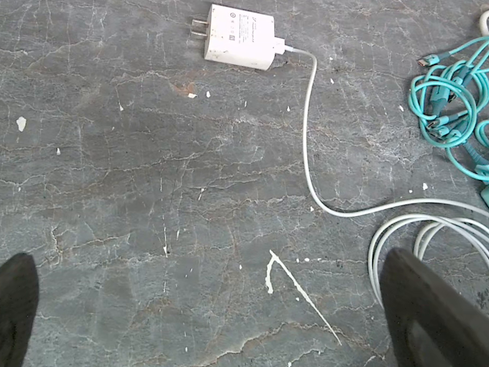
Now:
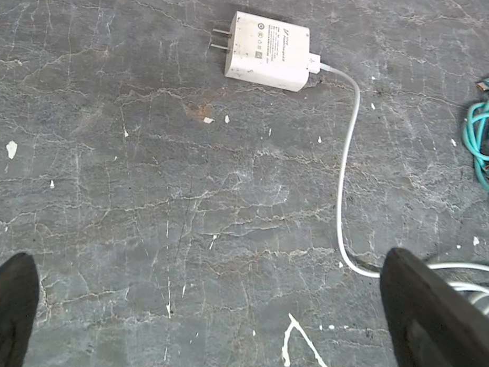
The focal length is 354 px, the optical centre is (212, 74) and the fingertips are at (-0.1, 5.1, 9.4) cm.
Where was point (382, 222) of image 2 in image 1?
[345, 173]
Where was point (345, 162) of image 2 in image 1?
[307, 124]
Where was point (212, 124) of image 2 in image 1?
[195, 99]
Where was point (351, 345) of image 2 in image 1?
[324, 274]
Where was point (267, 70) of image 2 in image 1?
[240, 51]
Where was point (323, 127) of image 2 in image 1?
[291, 98]
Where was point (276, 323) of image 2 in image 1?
[259, 258]
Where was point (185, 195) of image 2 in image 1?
[175, 157]
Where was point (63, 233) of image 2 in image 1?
[70, 190]
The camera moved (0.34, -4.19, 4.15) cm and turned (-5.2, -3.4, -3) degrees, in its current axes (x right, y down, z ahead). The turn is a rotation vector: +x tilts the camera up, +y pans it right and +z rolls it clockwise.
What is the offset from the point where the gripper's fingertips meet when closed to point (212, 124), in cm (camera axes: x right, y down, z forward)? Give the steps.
Same point in image 1: (195, 99)
Lens distortion: small
With the camera's turn undone = (195, 99) rotated by (5.2, 3.4, 3) degrees = (216, 66)
Parallax in y = 66 − 124 = -58 px
Pixels from centre = 66 − 74 = -8 px
Depth = (focal length × move down − pixels from centre × move ahead) / parallax = (354 × (-4.19) − (-8) × 4.15) / (-58) = (-1483.26 − (-33.2)) / (-58) = -1450.06 / (-58) = 25.0 cm
Right of the camera ≈ 0.0 cm
Down from the camera ≈ 3.3 cm
Offset = (right, down, depth) − fingertips = (0.0, 3.3, 25.0) − (-0.1, 5.1, 9.4) = (0.1, -1.8, 15.6) cm
If I closed now, would that point be between the fingertips? no
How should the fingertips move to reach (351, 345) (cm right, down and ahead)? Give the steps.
Same point in image 1: (324, 274)
Lens distortion: small
With the camera's turn undone = (324, 274) rotated by (5.2, 3.4, 3) degrees = (332, 243)
Parallax in y = 243 − 345 = -102 px
Pixels from centre = 243 − 74 = 169 px
Depth = (focal length × move down − pixels from centre × move ahead) / parallax = (354 × (-4.19) − 169 × 4.15) / (-102) = (-1483.26 − 701.35) / (-102) = -2184.61 / (-102) = 21.4 cm
Right of the camera ≈ 8.5 cm
Down from the camera ≈ 15.4 cm
Offset = (right, down, depth) − fingertips = (8.5, 15.4, 21.4) − (-0.1, 5.1, 9.4) = (8.6, 10.3, 12.0) cm
If I closed now, would that point be between the fingertips? no
